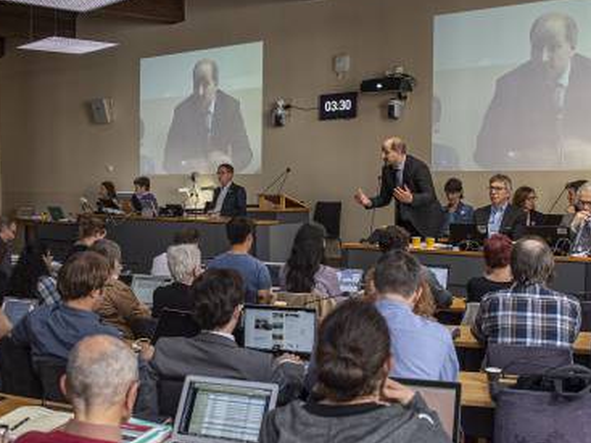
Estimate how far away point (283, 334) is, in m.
4.25
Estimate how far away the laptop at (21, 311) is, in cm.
508.2
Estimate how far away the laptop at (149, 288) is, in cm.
580.9
